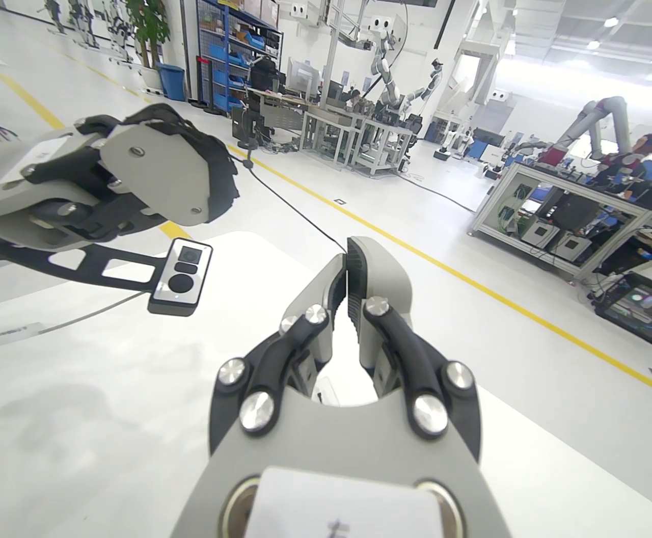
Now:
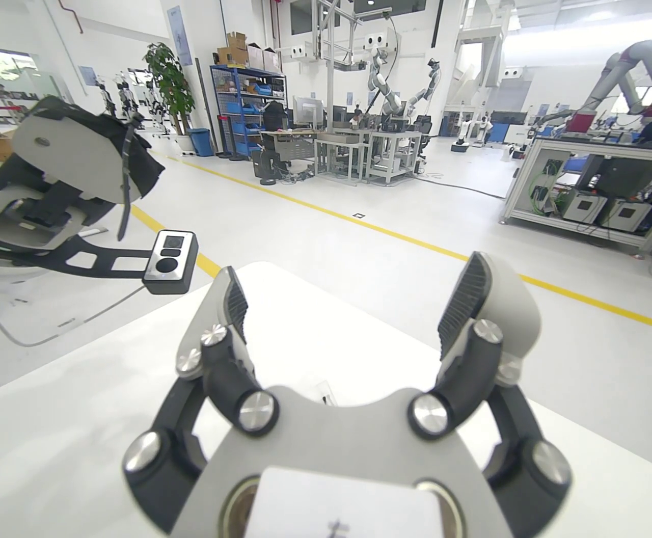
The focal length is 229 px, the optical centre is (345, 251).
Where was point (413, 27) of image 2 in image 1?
[421, 22]
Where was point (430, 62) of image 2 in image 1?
[434, 62]
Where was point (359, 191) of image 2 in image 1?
[342, 177]
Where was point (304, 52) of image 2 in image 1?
[305, 13]
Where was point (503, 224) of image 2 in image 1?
[470, 236]
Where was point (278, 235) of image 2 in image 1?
[253, 206]
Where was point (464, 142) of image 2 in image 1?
[447, 151]
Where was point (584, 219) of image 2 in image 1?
[537, 243]
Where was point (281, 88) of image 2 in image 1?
[276, 45]
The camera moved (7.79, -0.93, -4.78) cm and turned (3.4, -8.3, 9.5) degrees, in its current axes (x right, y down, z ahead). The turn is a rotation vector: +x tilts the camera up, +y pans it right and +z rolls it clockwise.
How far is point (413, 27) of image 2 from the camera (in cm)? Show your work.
Match in image 1: (421, 22)
Lens distortion: small
Corrected for the turn = (421, 22) rotated by (-3.4, 8.3, -9.5) degrees = (416, 26)
Shift in x = 416 - 413 = 3 px, too small to triangulate
Estimated depth ≈ 496.7 cm
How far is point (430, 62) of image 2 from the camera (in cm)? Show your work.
Match in image 1: (434, 62)
Lens distortion: small
Corrected for the turn = (434, 62) rotated by (-3.4, 8.3, -9.5) degrees = (436, 59)
Shift in x = 436 - 430 = 6 px, too small to triangulate
Estimated depth ≈ 366.3 cm
